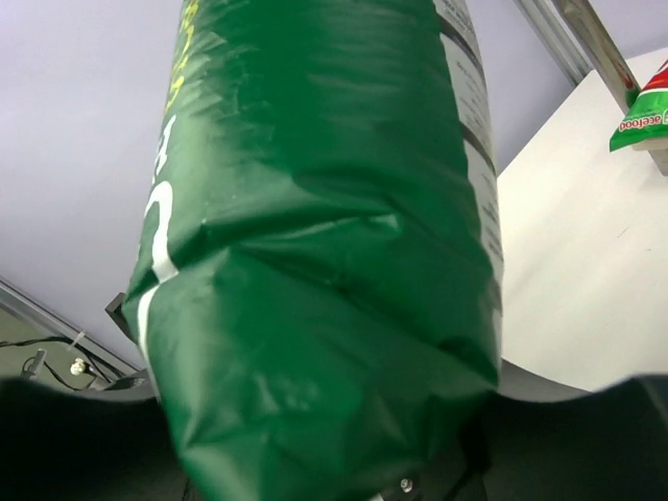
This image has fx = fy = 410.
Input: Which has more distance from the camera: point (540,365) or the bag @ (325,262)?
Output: point (540,365)
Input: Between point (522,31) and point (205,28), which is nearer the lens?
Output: point (205,28)
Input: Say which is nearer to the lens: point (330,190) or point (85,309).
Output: point (330,190)
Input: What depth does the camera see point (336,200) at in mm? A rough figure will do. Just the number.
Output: 70
